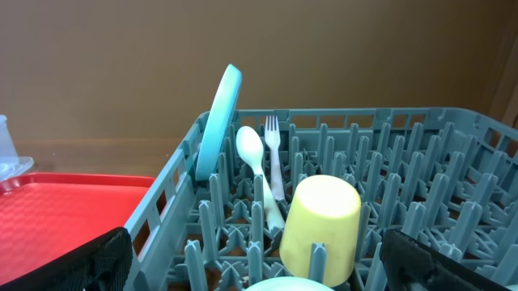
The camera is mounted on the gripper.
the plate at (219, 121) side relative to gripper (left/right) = left
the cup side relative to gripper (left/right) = right
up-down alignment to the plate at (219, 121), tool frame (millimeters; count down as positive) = 37
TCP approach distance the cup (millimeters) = 97
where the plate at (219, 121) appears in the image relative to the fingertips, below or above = above
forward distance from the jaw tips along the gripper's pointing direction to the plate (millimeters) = 234
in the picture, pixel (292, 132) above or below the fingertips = above
